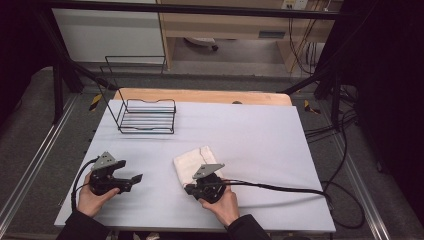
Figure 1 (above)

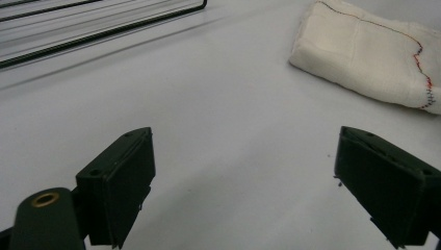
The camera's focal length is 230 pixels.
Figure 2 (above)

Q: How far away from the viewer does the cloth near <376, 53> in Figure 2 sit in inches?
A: 8.1 inches
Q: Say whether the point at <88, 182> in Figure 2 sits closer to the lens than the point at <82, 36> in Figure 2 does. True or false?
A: true
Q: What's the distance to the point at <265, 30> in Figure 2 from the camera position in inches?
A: 9.4 inches
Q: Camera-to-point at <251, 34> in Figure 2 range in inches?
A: 9.2 inches
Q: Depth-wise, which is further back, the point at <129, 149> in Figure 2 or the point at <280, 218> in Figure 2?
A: the point at <280, 218> in Figure 2
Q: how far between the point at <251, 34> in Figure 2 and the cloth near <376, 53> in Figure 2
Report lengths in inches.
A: 4.6 inches
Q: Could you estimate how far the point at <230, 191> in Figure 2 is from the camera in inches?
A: 5.3 inches
